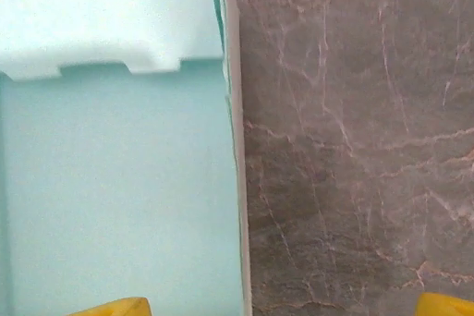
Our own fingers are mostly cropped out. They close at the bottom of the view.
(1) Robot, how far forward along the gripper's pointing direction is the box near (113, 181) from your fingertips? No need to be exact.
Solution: 6 cm
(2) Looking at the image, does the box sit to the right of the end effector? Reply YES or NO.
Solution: NO
